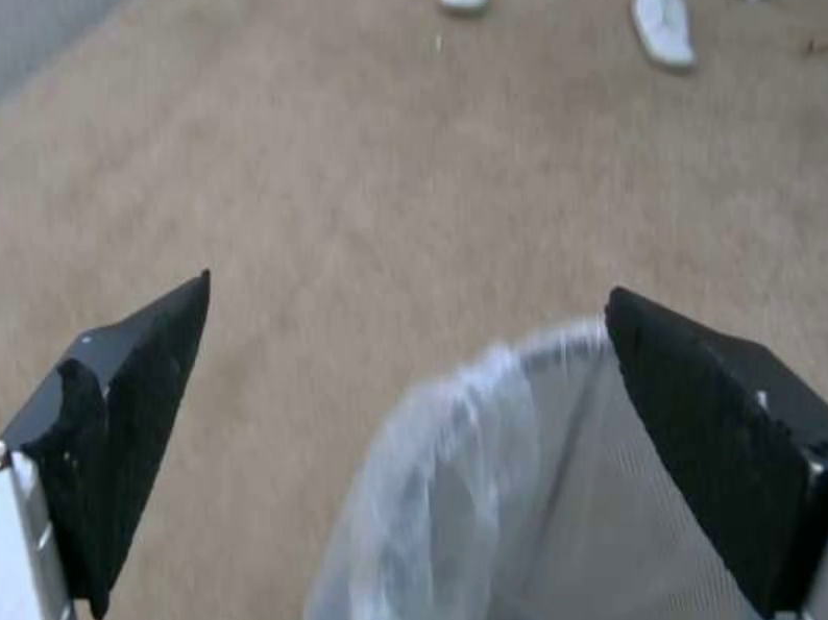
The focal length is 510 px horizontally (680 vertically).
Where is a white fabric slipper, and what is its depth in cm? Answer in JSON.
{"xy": [657, 6], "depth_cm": 99.0}
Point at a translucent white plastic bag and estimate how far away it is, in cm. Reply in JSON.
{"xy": [514, 503], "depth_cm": 28.1}
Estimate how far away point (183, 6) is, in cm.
110.4
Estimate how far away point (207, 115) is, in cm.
85.9
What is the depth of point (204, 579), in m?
0.45
